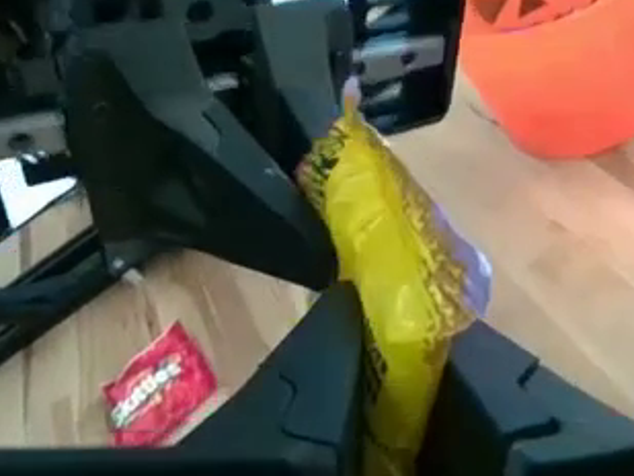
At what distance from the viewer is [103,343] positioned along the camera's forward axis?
1.763ft

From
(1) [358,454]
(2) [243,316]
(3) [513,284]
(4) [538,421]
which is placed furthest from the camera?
(2) [243,316]

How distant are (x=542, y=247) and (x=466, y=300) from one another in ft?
1.077

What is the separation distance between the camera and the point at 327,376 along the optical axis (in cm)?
7.2

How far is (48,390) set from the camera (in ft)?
1.754

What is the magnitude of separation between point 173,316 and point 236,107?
35.1cm

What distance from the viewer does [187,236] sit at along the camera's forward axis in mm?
164

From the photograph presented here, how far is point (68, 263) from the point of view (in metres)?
0.607

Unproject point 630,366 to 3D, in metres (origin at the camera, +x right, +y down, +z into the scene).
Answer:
(0.156, 0.063, 0.333)

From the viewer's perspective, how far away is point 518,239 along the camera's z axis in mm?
410

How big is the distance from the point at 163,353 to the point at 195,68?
0.356 m

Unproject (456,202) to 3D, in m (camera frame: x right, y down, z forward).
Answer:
(0.095, -0.025, 0.453)

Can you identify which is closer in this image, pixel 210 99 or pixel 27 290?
pixel 210 99

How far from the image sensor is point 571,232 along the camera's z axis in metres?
0.395

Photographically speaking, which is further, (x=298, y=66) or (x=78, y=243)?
(x=78, y=243)

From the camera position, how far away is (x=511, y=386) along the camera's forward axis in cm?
7.0

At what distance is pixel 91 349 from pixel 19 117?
405mm

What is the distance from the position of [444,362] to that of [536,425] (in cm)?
1.8

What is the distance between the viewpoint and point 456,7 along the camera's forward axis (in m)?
0.213

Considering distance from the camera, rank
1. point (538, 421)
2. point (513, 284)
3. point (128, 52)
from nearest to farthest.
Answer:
point (538, 421) < point (128, 52) < point (513, 284)

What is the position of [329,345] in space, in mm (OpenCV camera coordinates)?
(1, 13, 80)

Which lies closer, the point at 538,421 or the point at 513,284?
the point at 538,421
